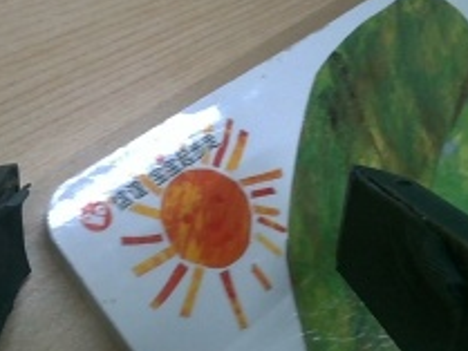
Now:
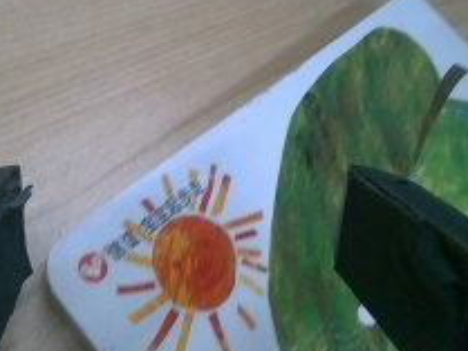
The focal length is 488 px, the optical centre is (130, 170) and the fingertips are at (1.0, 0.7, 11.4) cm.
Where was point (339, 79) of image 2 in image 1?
[368, 40]
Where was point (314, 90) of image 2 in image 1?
[341, 50]
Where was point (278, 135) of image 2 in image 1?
[301, 92]
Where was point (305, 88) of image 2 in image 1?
[331, 47]
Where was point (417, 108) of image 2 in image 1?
[455, 73]
